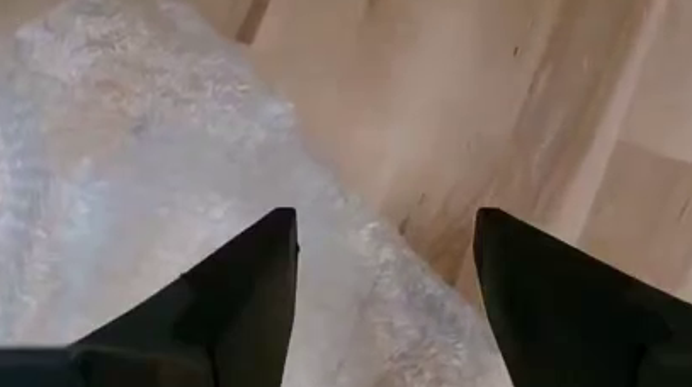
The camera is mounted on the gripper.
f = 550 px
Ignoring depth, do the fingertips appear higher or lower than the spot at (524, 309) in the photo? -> The fingertips are higher in the photo.
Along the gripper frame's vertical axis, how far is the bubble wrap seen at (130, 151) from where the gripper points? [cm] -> Shift 4.7 centimetres down.
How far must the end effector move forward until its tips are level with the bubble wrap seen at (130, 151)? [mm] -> About 164 millimetres along the axis.
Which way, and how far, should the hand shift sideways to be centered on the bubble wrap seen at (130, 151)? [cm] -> Looks like 11.8 centimetres to the left.
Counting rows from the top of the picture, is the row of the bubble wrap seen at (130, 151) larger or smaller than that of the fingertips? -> The row number is smaller for the bubble wrap seen at (130, 151).
